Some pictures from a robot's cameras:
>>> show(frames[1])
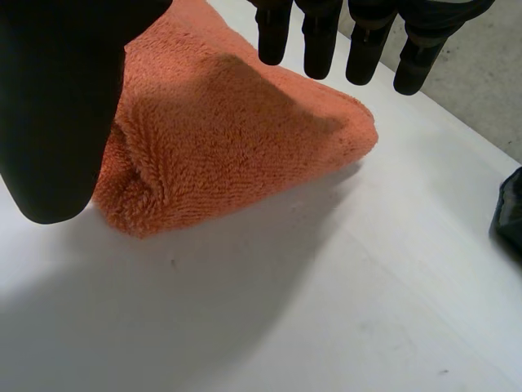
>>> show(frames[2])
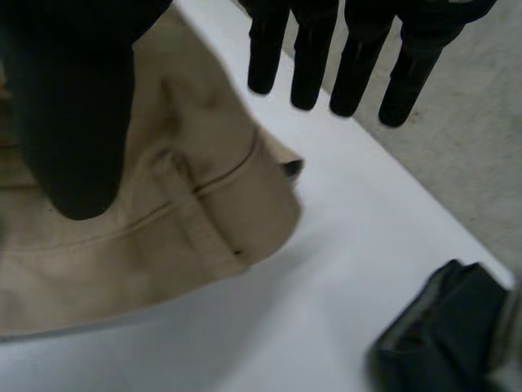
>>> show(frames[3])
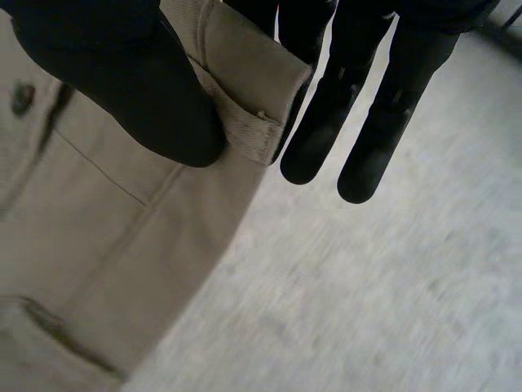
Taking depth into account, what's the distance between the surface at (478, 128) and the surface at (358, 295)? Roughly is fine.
62 centimeters

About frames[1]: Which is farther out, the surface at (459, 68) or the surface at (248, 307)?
The surface at (459, 68)

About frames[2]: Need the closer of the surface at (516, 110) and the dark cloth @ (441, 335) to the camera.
The dark cloth @ (441, 335)

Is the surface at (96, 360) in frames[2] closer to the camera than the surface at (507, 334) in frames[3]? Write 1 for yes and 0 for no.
1

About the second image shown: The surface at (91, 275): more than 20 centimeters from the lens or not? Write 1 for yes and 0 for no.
0

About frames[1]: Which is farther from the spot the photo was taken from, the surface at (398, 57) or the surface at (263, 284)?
The surface at (398, 57)

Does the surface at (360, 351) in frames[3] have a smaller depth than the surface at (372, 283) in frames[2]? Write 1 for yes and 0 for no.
0

